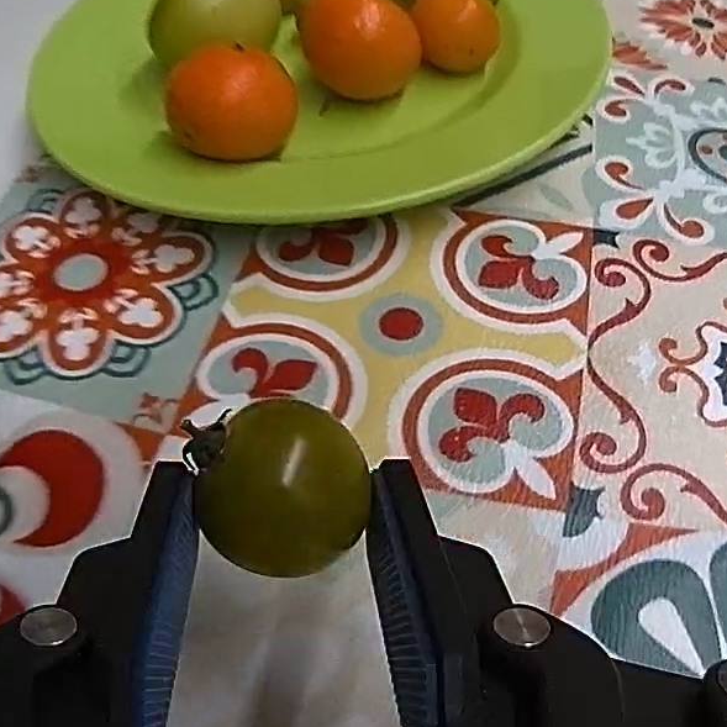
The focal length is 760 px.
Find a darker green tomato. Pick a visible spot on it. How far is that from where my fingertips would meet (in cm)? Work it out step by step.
Where the fingertips would meet: at (287, 488), depth ≈ 12.9 cm
Darker green tomato: at (286, 502), depth ≈ 10.6 cm
Forward = object depth - fingertip depth = 10.6 - 12.9 = -2.3 cm
Right of the fingertips ≈ 0.0 cm
Down from the fingertips ≈ -0.4 cm
Total distance = √(forward² + right² + down²) = √((-2.3)² + 0.0² + (-0.4)²) = 2.3 cm
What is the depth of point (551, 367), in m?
0.183
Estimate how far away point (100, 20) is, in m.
0.301
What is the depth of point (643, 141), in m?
0.233
